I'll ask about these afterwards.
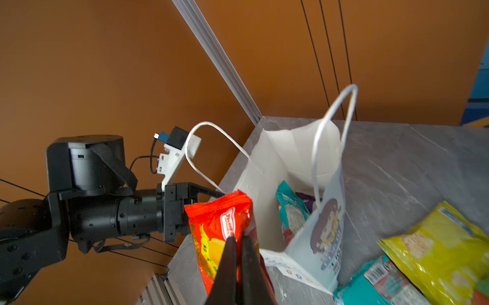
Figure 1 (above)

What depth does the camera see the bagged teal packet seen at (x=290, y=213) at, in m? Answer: 0.334
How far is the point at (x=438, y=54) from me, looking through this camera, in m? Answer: 0.326
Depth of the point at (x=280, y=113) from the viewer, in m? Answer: 0.742
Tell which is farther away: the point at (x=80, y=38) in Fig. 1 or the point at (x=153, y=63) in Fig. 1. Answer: point at (x=153, y=63) in Fig. 1
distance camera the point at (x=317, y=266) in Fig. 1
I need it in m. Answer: 0.253
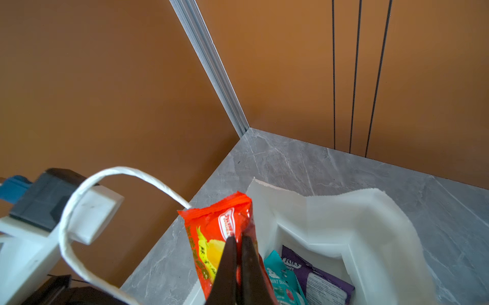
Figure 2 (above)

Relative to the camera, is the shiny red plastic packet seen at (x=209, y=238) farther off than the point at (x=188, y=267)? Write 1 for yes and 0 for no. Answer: 0
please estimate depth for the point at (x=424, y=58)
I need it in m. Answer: 0.250
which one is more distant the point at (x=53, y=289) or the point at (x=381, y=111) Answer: point at (x=381, y=111)
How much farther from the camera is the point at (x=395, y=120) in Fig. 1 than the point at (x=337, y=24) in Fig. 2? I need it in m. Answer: 0.188
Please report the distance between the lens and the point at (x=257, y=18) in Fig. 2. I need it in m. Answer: 0.362
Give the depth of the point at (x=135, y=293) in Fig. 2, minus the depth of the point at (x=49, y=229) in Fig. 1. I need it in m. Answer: 0.266
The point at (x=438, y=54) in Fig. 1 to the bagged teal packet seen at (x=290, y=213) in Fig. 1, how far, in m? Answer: 0.400
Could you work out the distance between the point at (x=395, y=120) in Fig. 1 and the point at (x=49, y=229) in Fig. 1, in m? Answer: 0.716
